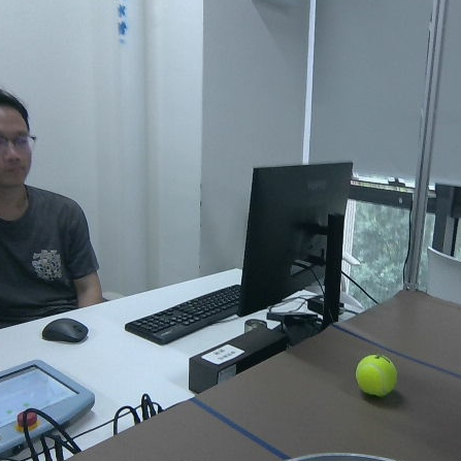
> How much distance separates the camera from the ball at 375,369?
787 millimetres
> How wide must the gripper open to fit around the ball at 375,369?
66 millimetres
